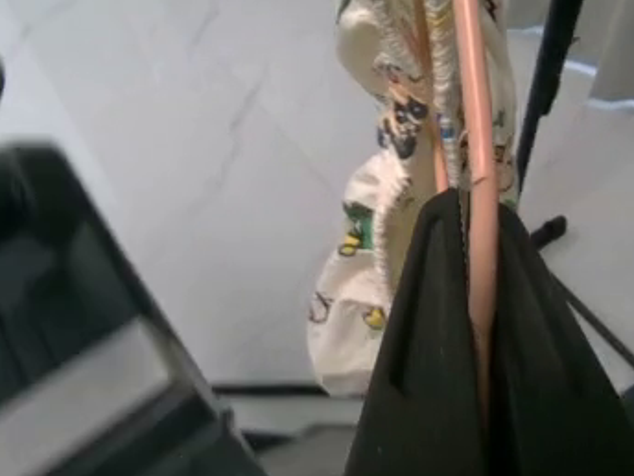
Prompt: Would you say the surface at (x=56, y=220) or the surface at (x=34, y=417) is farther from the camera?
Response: The surface at (x=56, y=220).

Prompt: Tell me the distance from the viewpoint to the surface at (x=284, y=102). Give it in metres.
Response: About 1.606 m.

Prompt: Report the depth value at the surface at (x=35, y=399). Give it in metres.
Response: About 0.402 m.

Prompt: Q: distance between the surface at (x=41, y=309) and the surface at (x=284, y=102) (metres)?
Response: About 1.242 m.

